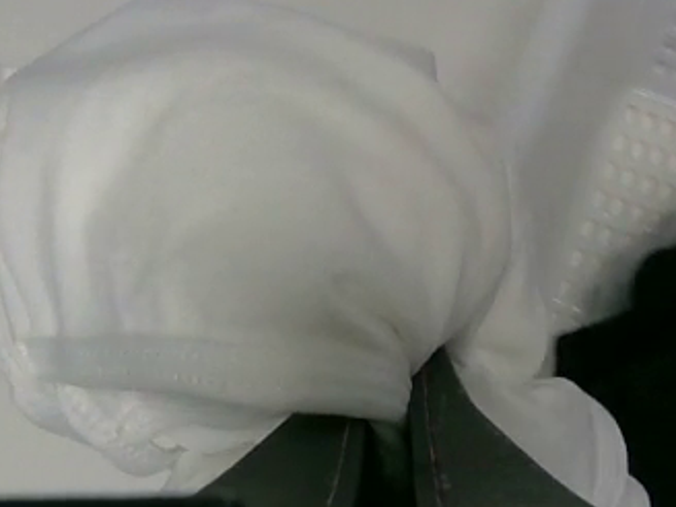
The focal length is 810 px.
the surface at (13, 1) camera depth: 43.8 centimeters
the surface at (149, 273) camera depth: 12.9 centimeters
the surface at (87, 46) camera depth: 14.5 centimeters
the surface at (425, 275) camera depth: 12.2 centimeters
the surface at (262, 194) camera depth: 12.5 centimeters
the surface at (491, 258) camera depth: 12.4 centimeters
